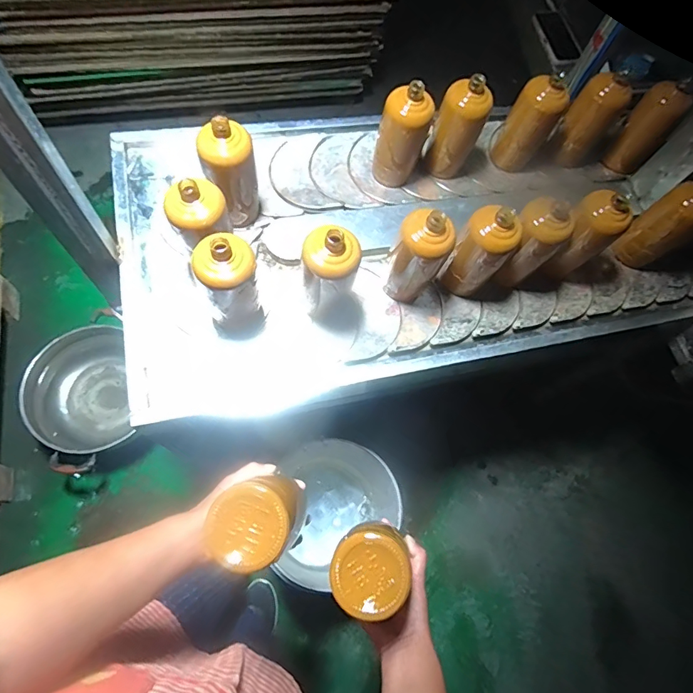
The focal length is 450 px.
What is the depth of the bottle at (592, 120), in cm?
85.8
